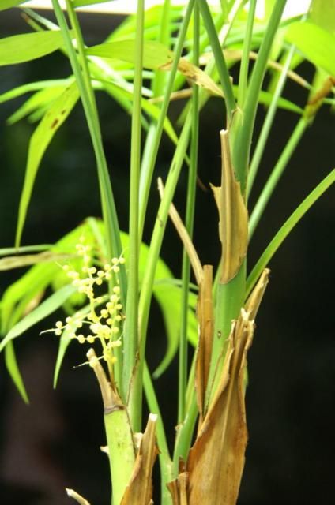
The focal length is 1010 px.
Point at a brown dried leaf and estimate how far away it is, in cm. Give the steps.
Location: (223, 429)
Opposite edges: (209, 502), (244, 311)
Apparent span = √((244 - 209)² + (502 - 311)²) = 194 px
Physical span ≈ 12.8 cm
Depth = focal length × physical span / apparent span = 1010 × 12.8 / 194 = 66.6 cm
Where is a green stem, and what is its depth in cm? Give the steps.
Location: (152, 268)
Opposite edges: (136, 429), (188, 114)
Apparent span = √((188 - 136)² + (429 - 114)²) = 319 px
Physical span ≈ 22.8 cm
Depth = focal length × physical span / apparent span = 1010 × 22.8 / 319 = 72.2 cm
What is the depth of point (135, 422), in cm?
67.8
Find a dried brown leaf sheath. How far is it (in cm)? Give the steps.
Location: (205, 338)
Opposite edges: (200, 423), (208, 265)
Apparent span = √((208 - 200)² + (423 - 265)²) = 158 px
Physical span ≈ 10.9 cm
Depth = focal length × physical span / apparent span = 1010 × 10.9 / 158 = 69.7 cm
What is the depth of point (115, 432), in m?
0.663
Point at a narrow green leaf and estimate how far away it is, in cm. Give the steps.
Location: (42, 146)
Opposite edges: (15, 244), (73, 83)
Apparent span = √((73 - 15)² + (244 - 83)²) = 171 px
Physical span ≈ 13.4 cm
Depth = focal length × physical span / apparent span = 1010 × 13.4 / 171 = 79.1 cm
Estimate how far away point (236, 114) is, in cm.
66.6
